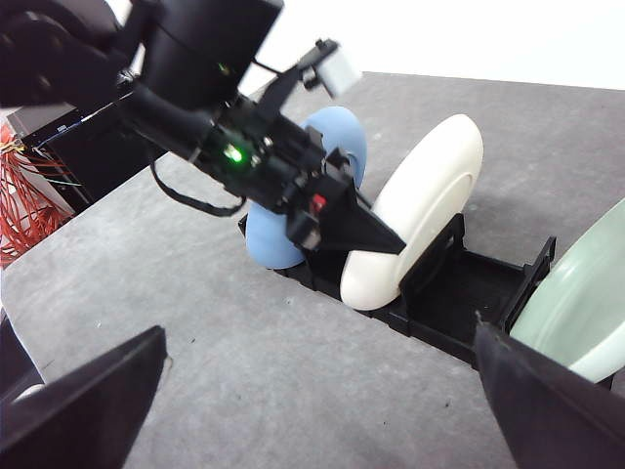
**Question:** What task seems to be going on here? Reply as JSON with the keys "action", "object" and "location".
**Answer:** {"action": "placing or removing", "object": "white plate", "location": "black rack"}

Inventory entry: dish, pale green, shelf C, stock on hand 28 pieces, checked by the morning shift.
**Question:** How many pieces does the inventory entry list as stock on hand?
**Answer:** The entry lists 28 pieces in stock.

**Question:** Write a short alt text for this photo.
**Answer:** Robot arm handling a plate at a rack

**Question:** Any idea how far the white plate at (420,204) is from the spot at (268,420) (inches)?
**Answer:** approximately 9.8 in

**Question:** Give me the depth of the spot at (358,444). Measure in inches.
**Answer:** approximately 15.0 in

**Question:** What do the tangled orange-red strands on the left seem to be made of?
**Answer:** Plastic-coated wire

**Question:** The spot at (323,26) nearer to the lens than the spot at (592,396)?
**Answer:** no

**Question:** From this vantage point, how far off is the white plate at (420,204) (inches)?
**Answer:** approximately 13.3 in

